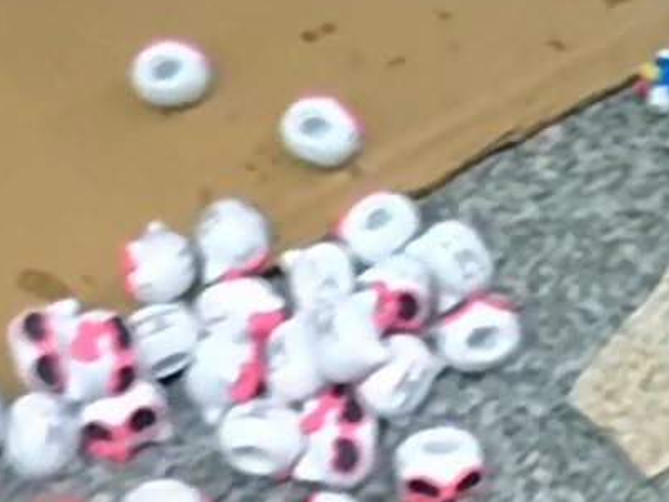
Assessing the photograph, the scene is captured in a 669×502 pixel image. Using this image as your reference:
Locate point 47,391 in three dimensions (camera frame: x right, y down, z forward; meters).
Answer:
(-0.086, 0.042, 0.363)

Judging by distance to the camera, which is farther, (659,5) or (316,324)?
(659,5)

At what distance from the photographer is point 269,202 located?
0.401 metres

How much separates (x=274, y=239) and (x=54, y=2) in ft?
0.444

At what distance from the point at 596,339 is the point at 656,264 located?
0.115 feet

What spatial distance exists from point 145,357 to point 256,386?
0.035m

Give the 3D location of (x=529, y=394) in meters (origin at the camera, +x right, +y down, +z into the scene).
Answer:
(0.061, 0.045, 0.381)

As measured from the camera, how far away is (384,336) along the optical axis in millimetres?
374

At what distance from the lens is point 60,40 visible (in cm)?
44.4

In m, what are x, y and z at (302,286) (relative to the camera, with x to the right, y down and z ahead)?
(-0.010, 0.011, 0.380)

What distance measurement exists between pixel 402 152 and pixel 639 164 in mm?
82

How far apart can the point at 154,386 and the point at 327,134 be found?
0.321 feet

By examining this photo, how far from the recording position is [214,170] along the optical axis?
41.3 cm

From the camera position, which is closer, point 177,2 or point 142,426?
point 142,426

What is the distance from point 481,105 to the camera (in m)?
0.421

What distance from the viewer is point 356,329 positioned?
0.358m

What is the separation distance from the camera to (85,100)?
0.436 m

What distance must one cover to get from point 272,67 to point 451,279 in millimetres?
107

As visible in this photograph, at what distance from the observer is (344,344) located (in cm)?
35.6

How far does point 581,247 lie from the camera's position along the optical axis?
40.3 cm
